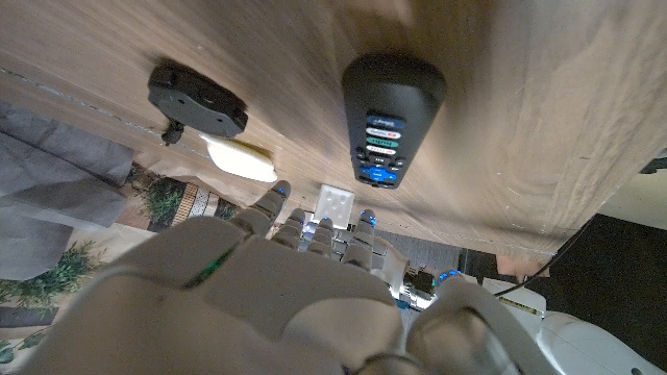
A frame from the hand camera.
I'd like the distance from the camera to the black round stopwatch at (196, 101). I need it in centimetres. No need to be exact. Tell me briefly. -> 15 cm or so.
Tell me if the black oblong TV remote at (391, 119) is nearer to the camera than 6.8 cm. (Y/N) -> N
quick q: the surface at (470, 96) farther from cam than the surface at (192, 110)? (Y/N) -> N
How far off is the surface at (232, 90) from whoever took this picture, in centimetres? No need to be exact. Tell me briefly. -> Roughly 16 cm from the viewpoint.
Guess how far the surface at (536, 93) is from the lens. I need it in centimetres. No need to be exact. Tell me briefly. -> Estimated at 10 cm.
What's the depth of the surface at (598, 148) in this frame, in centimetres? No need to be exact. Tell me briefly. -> Around 12 cm.
